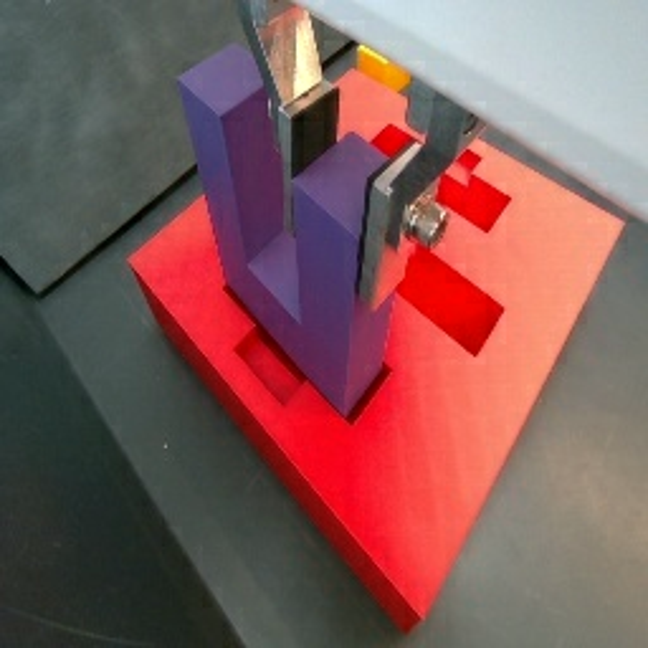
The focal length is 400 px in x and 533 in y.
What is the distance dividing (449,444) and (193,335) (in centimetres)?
14.5

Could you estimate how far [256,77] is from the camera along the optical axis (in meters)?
0.167

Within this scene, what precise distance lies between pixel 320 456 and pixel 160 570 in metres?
0.090

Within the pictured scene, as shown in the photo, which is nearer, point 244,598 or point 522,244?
point 244,598

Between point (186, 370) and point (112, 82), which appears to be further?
point (112, 82)

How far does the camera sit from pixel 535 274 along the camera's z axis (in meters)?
0.236

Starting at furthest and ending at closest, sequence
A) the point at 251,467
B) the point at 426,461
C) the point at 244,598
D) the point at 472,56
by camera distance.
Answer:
the point at 251,467, the point at 244,598, the point at 426,461, the point at 472,56

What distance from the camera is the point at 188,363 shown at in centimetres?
28.0

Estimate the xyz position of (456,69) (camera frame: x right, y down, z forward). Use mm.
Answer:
(25, -34, 69)

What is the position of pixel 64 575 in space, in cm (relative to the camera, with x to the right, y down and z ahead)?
(-9.2, 6.9, 14.4)

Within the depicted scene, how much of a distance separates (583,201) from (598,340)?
0.074 m

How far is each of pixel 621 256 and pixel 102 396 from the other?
39.7 cm

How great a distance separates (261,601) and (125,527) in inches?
3.02

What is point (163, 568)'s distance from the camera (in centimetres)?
19.8

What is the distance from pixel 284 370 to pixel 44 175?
0.241 meters

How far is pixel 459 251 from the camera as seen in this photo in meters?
0.247

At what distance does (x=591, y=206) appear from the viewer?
0.259 m

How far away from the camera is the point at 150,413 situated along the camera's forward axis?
0.266 metres

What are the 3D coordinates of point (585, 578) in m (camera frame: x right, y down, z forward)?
(0.144, 0.101, 0.209)

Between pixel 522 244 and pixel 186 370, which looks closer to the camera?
pixel 522 244

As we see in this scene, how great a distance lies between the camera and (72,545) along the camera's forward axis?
0.158 m

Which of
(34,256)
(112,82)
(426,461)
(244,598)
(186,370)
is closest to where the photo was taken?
(426,461)

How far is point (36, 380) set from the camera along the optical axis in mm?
229
